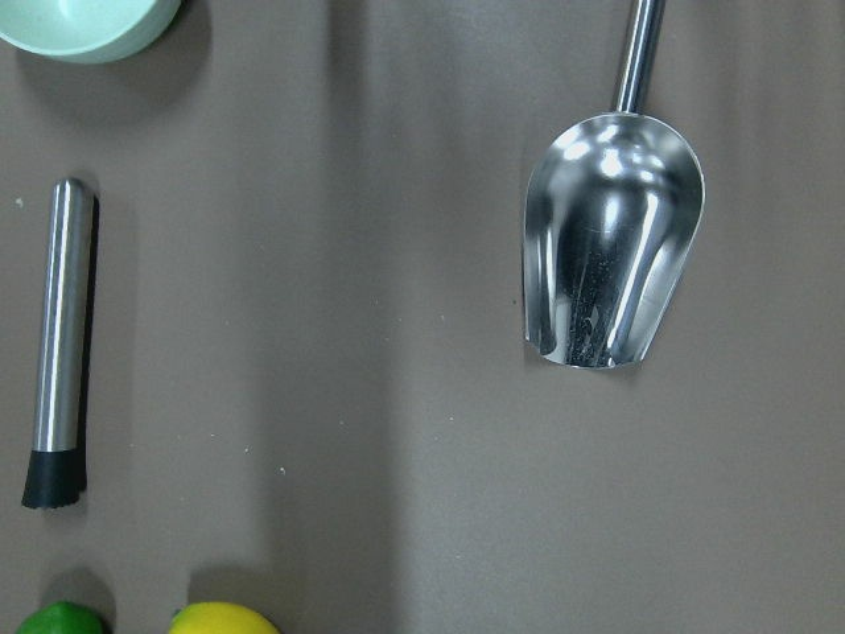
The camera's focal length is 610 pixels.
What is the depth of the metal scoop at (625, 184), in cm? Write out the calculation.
True size ≈ 9.2 cm
Edge pixels: (536, 165), (702, 202)
Size in pixels = sqrt((702 - 536)^2 + (202 - 165)^2) = 170 px
Depth = focal length * true size / size in pixels = 610 * 9.2 / 170 = 33.0 cm
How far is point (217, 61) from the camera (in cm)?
39.5
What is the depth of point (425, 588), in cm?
38.2
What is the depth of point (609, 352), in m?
0.35
